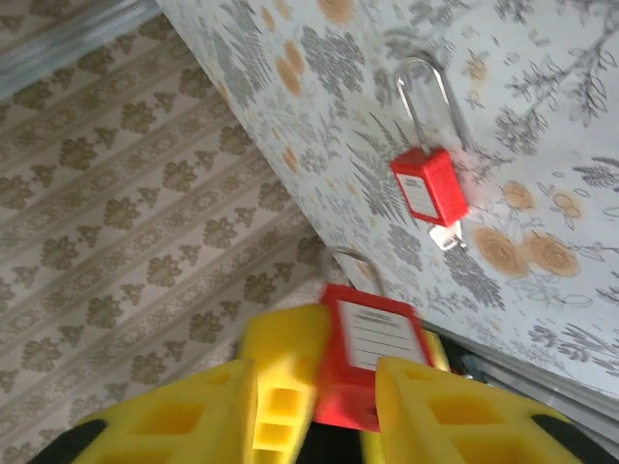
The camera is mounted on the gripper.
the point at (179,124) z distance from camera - 77 cm
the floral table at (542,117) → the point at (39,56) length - 86 cm
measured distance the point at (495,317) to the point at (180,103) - 71 cm
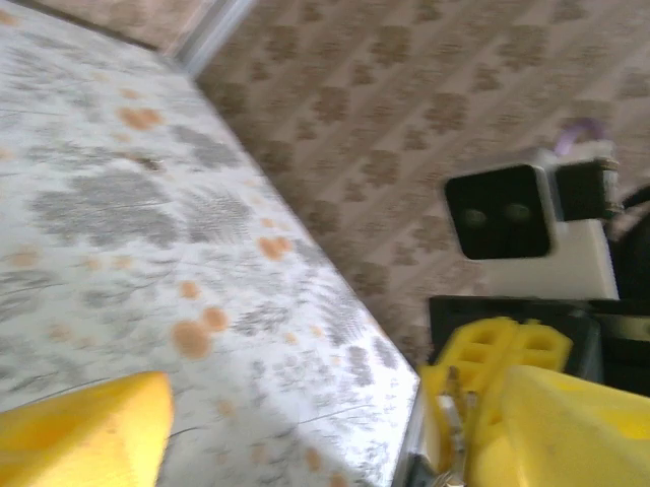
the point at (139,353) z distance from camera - 31 cm
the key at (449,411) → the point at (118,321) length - 28 cm
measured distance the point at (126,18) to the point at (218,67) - 17 cm
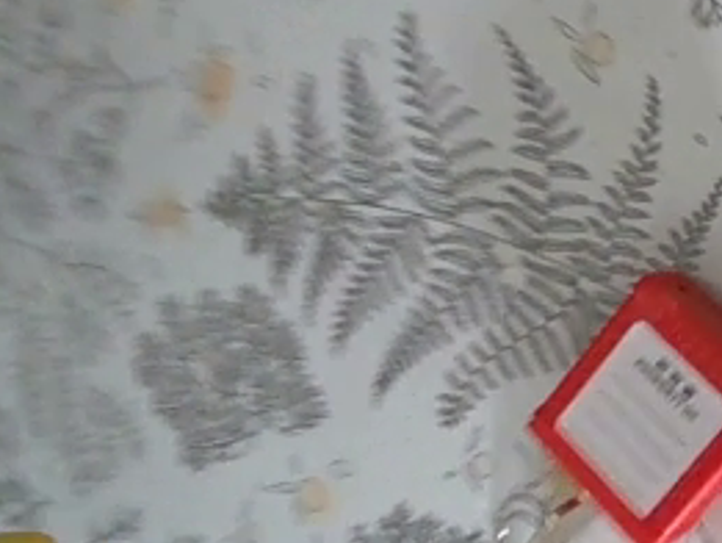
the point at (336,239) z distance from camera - 30 cm
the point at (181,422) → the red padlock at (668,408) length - 17 cm
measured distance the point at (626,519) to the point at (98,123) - 22 cm
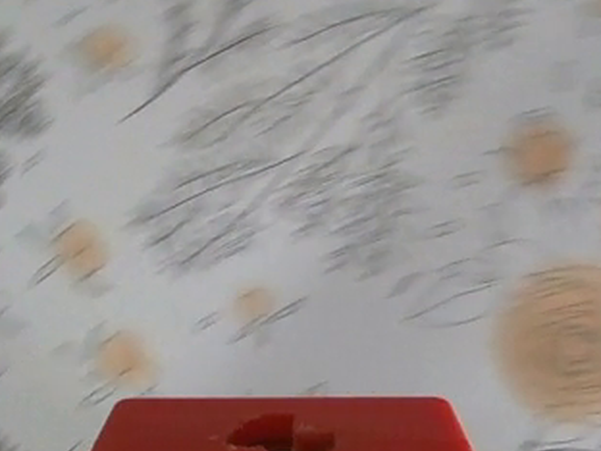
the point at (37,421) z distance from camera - 21 cm
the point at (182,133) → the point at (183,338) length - 6 cm
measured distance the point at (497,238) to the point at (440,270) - 2 cm
